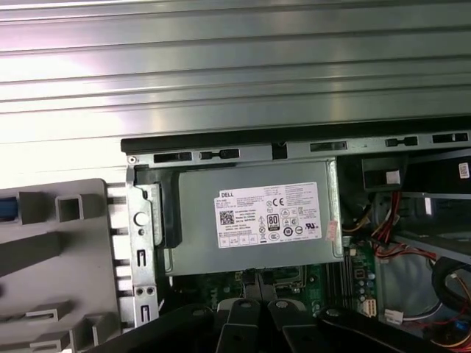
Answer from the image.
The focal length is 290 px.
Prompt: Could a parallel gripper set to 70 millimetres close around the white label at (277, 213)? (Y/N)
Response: Y

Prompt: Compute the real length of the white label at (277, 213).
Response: 7.7 centimetres or so.

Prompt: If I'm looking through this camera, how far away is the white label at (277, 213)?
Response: It's about 21.6 centimetres away.

